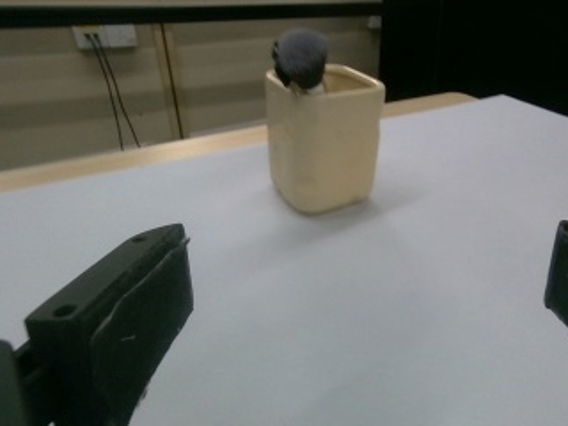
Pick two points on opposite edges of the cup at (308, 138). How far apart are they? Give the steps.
Real span ≈ 9.5 cm
Edge pixels: (269, 141), (379, 135)
Span in pixels = sqrt((379 - 269)^2 + (141 - 135)^2) = 110 px
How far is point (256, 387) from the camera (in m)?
0.20
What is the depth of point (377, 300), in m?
0.26
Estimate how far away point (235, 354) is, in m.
0.22
